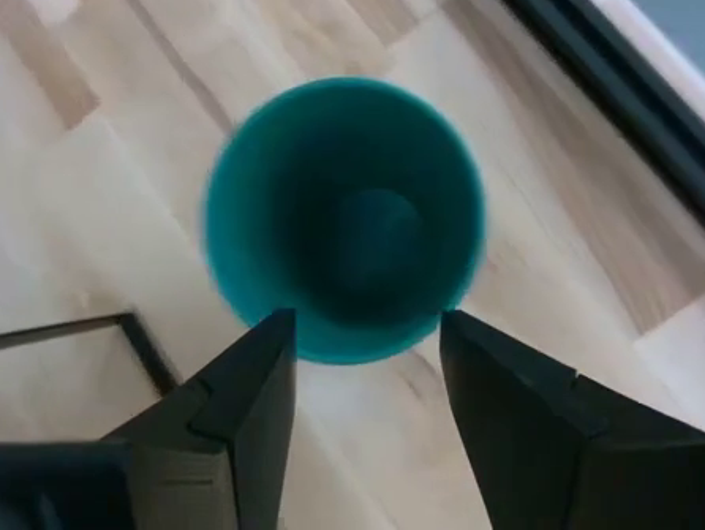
The forward offset of the dark green tapered cup at (343, 200) from the gripper's fingertips along the gripper's pointing direction is 13.7 centimetres.
I need to move sideways to line up with the dark green tapered cup at (343, 200), and the move is 0.6 centimetres to the left.
